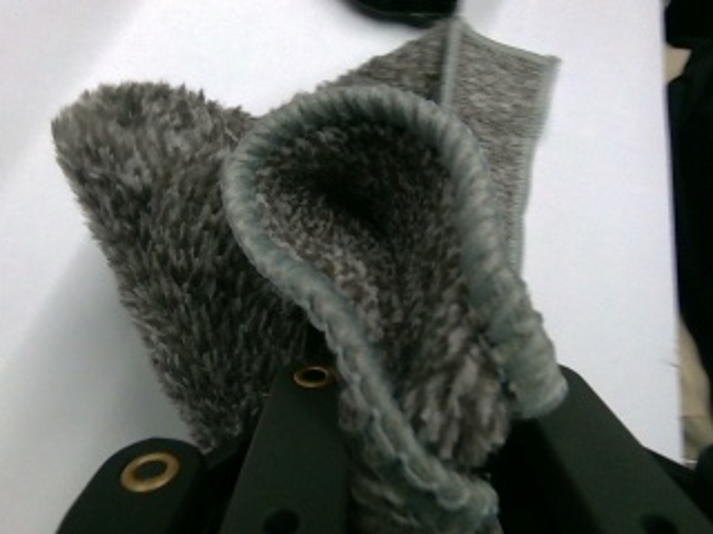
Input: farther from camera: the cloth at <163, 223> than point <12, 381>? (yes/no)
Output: No
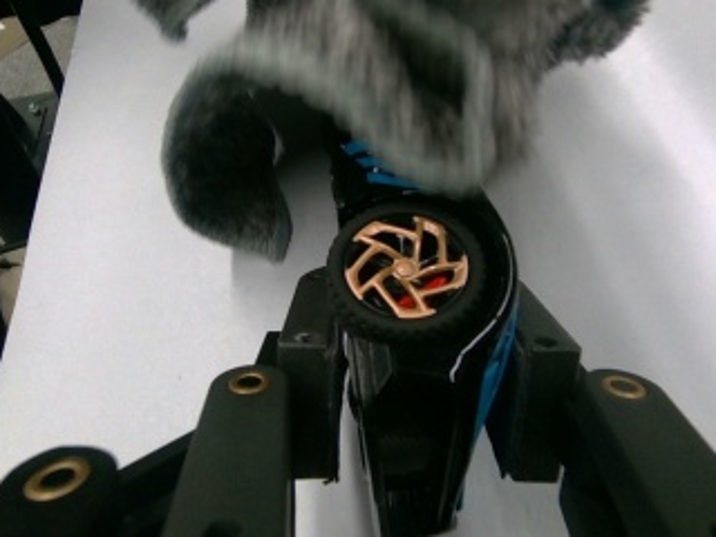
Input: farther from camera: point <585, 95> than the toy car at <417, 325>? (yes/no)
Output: Yes
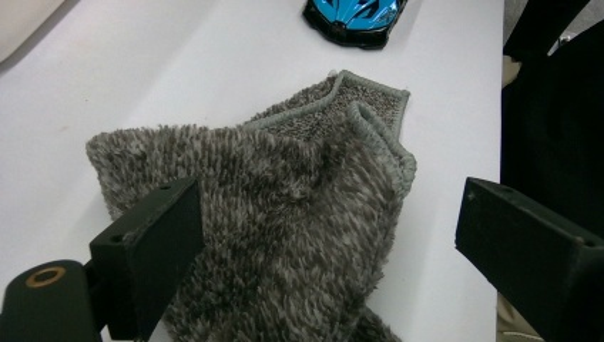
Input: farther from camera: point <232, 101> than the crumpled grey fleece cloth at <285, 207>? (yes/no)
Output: Yes
